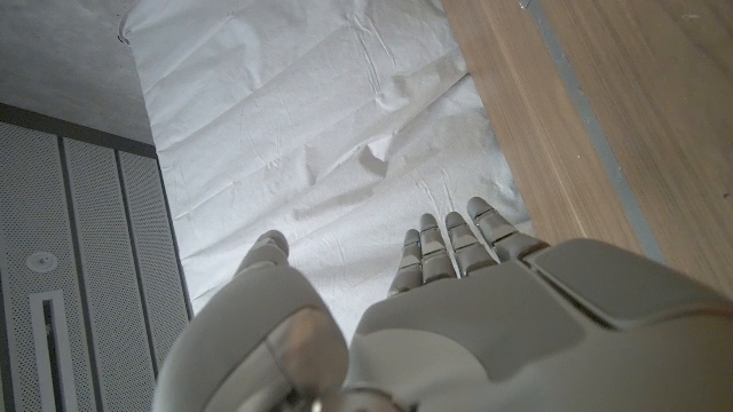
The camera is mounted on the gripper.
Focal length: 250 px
depth to the point at x=410, y=128: 564 millimetres.
depth to the point at x=164, y=157: 765 millimetres.
depth to the point at x=277, y=82: 665 millimetres.
depth to the point at x=129, y=354: 1074 millimetres.
depth to the point at x=489, y=94: 469 millimetres.
depth to the point at x=282, y=34: 676 millimetres.
